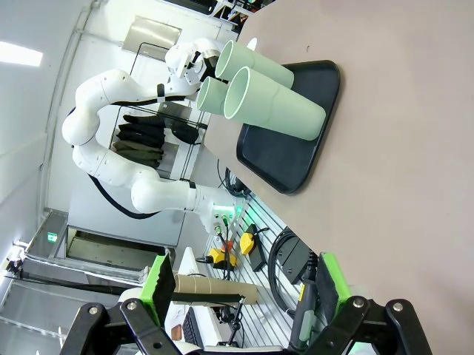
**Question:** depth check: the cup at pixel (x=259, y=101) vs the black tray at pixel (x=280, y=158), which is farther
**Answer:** black tray

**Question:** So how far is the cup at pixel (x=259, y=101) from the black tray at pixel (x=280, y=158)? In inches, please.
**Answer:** 7.7

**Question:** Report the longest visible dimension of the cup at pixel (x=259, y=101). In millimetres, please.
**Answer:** 170

